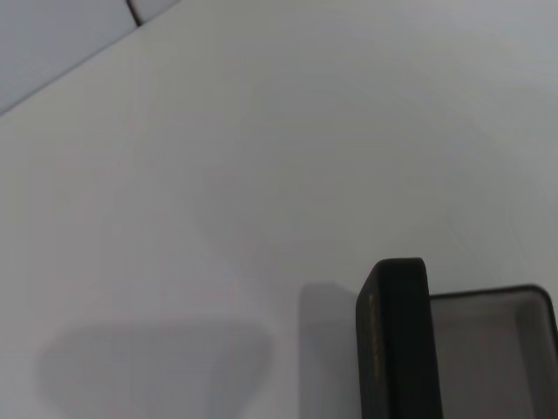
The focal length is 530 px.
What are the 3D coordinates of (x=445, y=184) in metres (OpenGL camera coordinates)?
(0.168, 0.027, -0.523)

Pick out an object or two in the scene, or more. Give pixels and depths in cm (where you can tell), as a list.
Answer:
- case (397, 341)
- desk (262, 157): 54.9 cm

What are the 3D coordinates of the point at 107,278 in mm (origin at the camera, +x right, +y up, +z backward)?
(-160, -64, -515)

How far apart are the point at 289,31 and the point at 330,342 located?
34.6 cm

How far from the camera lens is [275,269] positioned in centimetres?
50.5

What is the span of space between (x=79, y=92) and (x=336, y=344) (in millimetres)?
389

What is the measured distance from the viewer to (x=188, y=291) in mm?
504

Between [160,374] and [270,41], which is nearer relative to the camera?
[160,374]

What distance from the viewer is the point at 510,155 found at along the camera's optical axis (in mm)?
530

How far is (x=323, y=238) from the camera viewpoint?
0.513 metres

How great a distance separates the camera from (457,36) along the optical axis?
582 mm

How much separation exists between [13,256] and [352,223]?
1.102 ft

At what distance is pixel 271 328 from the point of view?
19.12 inches

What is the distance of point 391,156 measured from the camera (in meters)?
0.538

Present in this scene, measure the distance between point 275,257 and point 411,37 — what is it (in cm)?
28.8

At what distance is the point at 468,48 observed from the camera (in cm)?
57.6
